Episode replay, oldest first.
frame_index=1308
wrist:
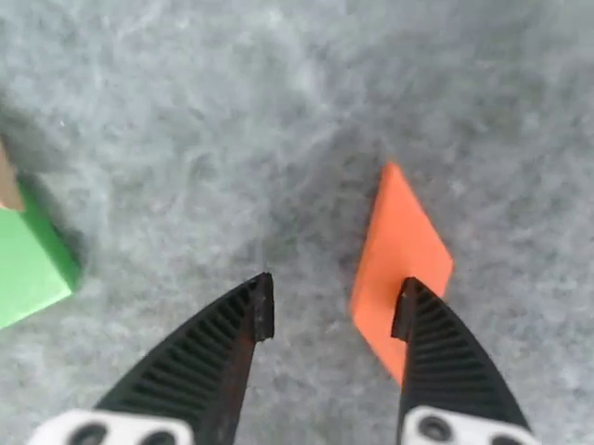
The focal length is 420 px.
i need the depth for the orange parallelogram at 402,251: approximately 126 mm
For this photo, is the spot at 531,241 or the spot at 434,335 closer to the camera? the spot at 434,335
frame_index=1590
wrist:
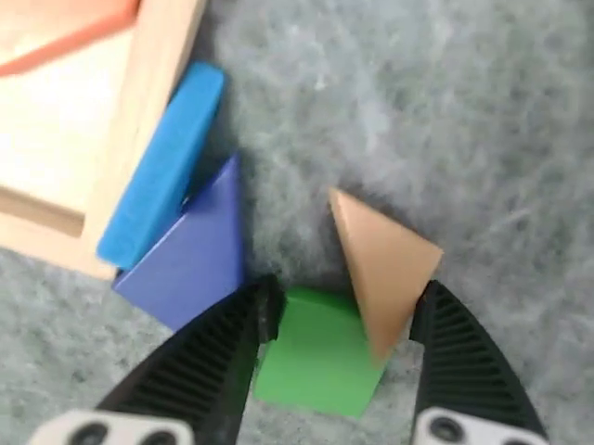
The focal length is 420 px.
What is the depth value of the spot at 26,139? approximately 102 mm
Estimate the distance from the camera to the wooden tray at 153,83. approximately 94 mm
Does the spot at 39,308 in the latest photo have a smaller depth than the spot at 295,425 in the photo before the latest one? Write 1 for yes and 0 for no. 1
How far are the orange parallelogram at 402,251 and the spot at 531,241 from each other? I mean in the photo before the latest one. approximately 41 mm
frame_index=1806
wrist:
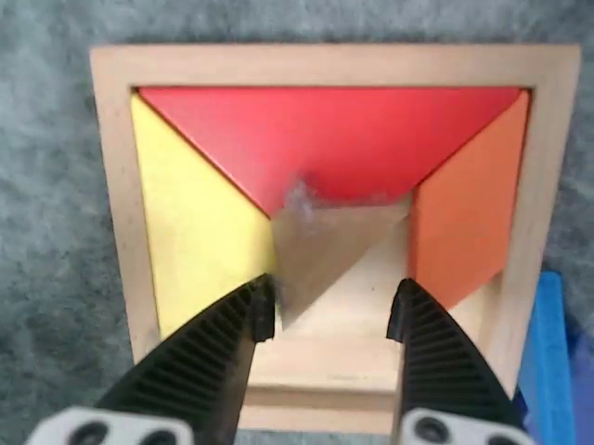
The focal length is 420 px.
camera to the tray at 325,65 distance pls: approximately 109 mm
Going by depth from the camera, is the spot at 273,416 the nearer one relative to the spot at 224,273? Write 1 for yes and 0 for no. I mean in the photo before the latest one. 0
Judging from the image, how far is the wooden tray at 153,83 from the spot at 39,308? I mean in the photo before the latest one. approximately 78 mm
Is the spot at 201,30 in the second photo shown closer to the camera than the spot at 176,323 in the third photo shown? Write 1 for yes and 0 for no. 1
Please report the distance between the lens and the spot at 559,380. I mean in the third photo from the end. approximately 145 mm
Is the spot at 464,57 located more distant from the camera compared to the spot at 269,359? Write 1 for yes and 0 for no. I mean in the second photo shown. 0
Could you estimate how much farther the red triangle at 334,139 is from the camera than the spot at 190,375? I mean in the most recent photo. approximately 27 mm
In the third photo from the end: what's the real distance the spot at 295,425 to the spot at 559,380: approximately 93 mm
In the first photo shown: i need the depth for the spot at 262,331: approximately 115 mm
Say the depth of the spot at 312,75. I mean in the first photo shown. approximately 114 mm
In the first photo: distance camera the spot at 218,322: approximately 103 mm
